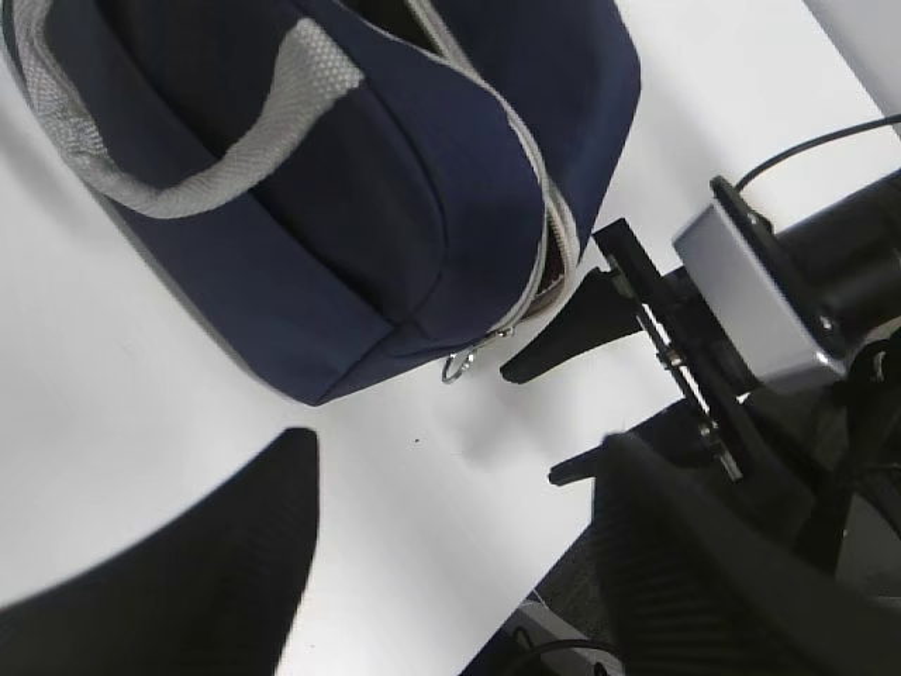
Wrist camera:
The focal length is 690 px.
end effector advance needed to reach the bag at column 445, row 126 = 6.7 centimetres
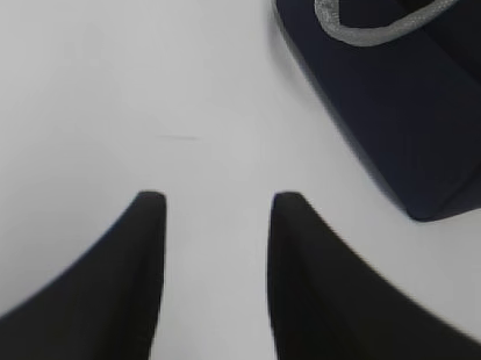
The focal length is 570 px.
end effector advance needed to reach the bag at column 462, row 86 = 20.3 centimetres
